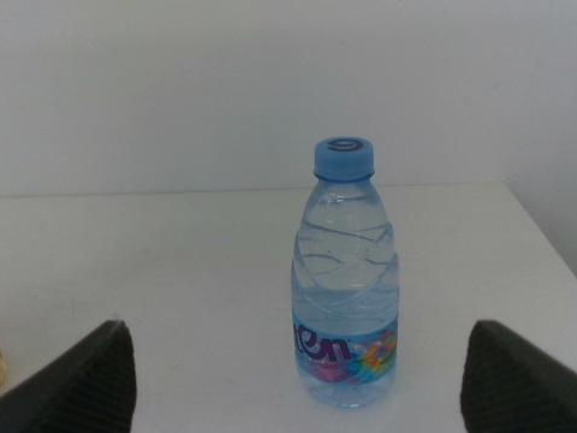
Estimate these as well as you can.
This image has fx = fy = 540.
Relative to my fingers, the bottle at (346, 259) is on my right.
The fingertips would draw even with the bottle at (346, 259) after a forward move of 17.1 centimetres.
